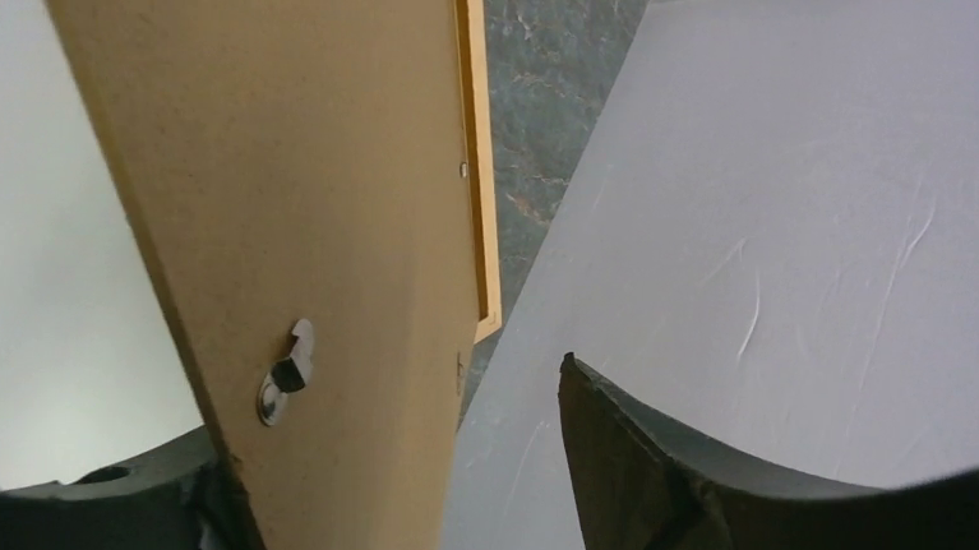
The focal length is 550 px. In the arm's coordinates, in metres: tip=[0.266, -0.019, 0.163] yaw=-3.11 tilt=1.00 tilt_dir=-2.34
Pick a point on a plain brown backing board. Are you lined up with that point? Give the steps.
Plain brown backing board: at (275, 105)
Going straight down, the gripper lands at: (189, 285)
Offset right in the image ~ -0.054 m, after correcting for the viewing angle (in raw pixels, the point is right of the landing spot)
Offset up in the image ~ 0.064 m
Image right, in the arm's axes = (cos(yaw), sin(yaw)) = (cos(-3.11), sin(-3.11)) = (-1.000, -0.032)
Image up, in the arm's axes = (-sin(yaw), cos(yaw)) = (0.032, -1.000)
Move = offset right * image right + offset up * image up = -0.054 * (-1.000, -0.032) + 0.064 * (0.032, -1.000) = (0.056, -0.062) m
New position = tip + move = (0.266, -0.019) + (0.056, -0.062) = (0.322, -0.081) m
Length of the move = sqrt(0.056**2 + (-0.062)**2) = 0.084 m
Lined up (within 0.02 m)? 0.084 >= 0.02, so no
